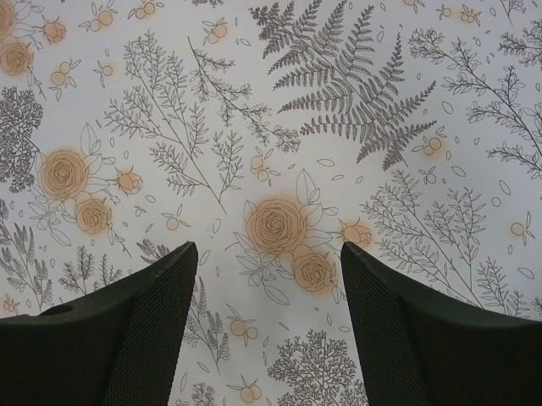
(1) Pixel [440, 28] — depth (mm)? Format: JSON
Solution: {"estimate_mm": 233}
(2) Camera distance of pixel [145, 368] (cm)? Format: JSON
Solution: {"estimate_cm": 9}
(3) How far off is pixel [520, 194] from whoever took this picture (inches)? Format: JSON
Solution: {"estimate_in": 9}
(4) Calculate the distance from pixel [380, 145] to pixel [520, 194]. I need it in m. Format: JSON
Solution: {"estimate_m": 0.10}
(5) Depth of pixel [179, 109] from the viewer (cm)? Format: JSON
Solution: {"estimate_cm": 25}
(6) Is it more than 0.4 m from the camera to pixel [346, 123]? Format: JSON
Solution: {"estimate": false}
